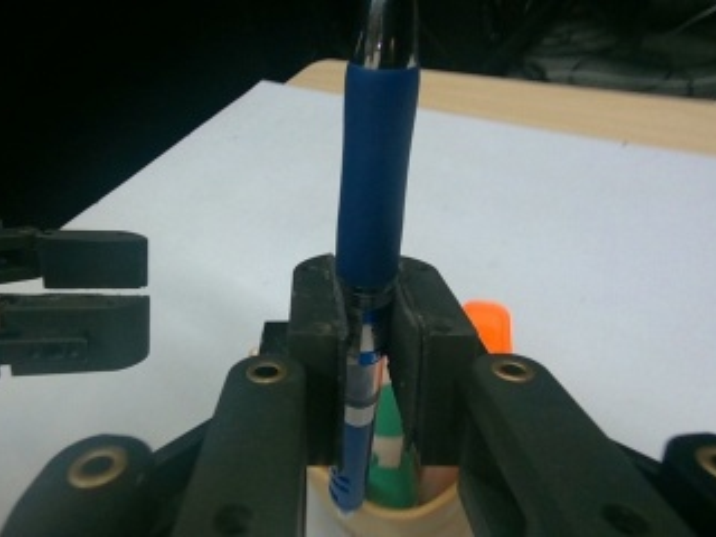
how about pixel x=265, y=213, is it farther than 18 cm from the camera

Yes.

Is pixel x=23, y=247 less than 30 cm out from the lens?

Yes.

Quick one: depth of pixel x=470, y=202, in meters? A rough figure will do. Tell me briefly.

In this image, the depth of pixel x=470, y=202 is roughly 0.35 m.

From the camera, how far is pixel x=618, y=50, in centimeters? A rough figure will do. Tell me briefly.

Relative to the camera, pixel x=618, y=50 sits at a depth of 153 cm.

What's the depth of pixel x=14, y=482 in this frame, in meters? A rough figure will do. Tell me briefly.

From where the picture was taken, pixel x=14, y=482 is about 0.27 m away.

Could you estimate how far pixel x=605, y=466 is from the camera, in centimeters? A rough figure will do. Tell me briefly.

Measured from the camera, pixel x=605, y=466 is 5 cm away.

